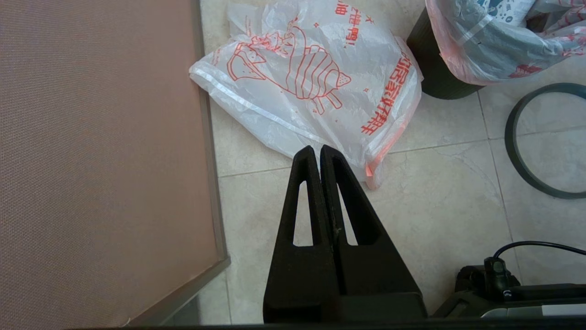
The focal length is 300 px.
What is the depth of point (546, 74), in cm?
69.1
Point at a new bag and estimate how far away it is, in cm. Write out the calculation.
Location: (311, 87)
Opposite edges: (228, 39), (409, 121)
Size in pixels = √((409 − 228)² + (121 − 39)²) = 199 px
True size ≈ 39.9 cm
Depth = focal length × true size / size in pixels = 300 × 39.9 / 199 = 60.2 cm
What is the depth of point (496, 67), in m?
0.432
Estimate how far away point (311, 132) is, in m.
0.639
